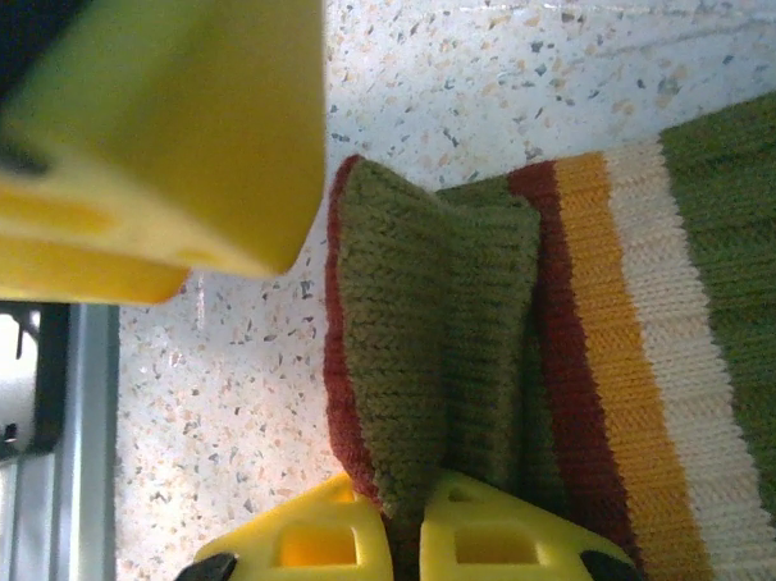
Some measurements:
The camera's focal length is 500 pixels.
the metal rail at (78, 461) left-right relation to gripper: left
gripper advance to level with the metal rail at (78, 461) (centimetres): 7
